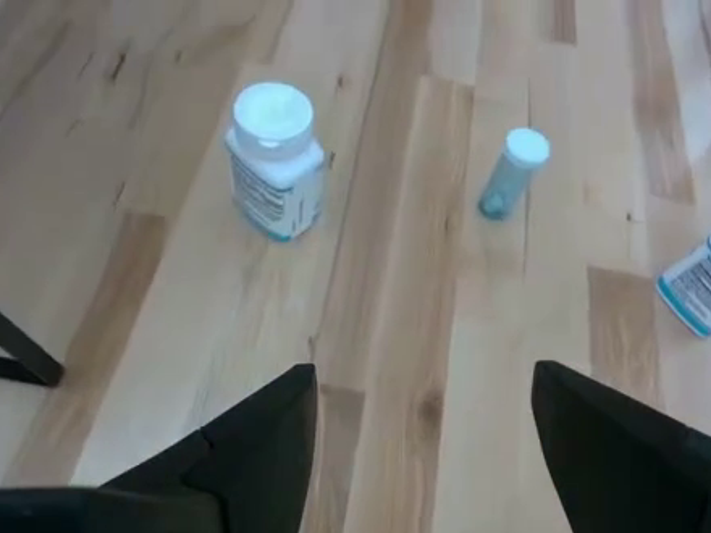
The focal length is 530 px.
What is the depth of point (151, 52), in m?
0.375
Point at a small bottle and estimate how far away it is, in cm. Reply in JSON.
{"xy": [277, 152], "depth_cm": 25.6}
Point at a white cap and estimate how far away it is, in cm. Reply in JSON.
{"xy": [527, 147], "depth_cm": 30.3}
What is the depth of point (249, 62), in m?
0.386
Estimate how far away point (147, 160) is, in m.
0.333
